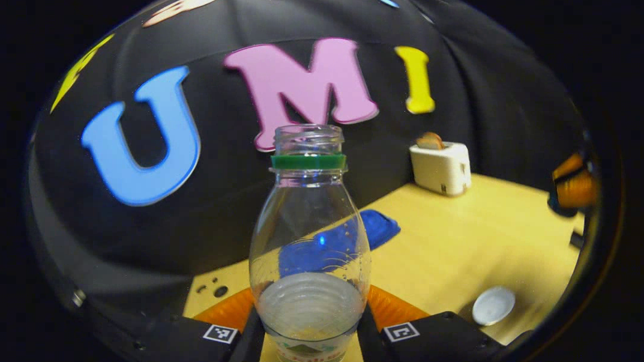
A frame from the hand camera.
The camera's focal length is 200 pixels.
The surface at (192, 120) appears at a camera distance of 340 mm.
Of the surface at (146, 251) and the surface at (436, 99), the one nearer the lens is the surface at (146, 251).
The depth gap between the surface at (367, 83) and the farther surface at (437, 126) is 158 mm.
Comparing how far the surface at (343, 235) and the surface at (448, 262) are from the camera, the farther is the surface at (448, 262).
